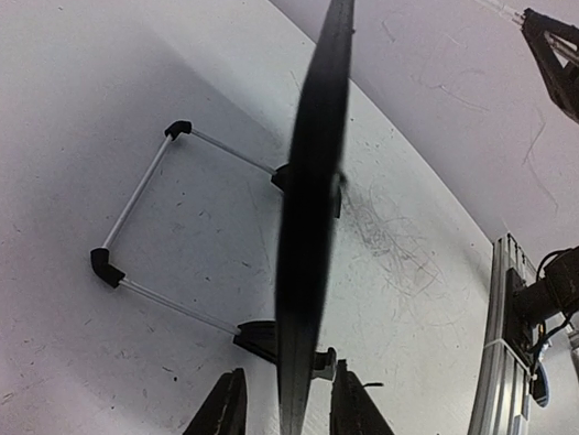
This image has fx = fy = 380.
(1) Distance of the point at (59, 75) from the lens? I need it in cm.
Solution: about 26.1 centimetres
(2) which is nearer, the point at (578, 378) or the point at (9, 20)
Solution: the point at (9, 20)
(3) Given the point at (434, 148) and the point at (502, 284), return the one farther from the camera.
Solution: the point at (434, 148)
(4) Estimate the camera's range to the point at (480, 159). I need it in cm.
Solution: about 62.6 centimetres
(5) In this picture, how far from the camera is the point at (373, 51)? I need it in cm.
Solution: about 65.7 centimetres
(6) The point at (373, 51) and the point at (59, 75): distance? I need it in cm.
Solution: about 57.0 centimetres
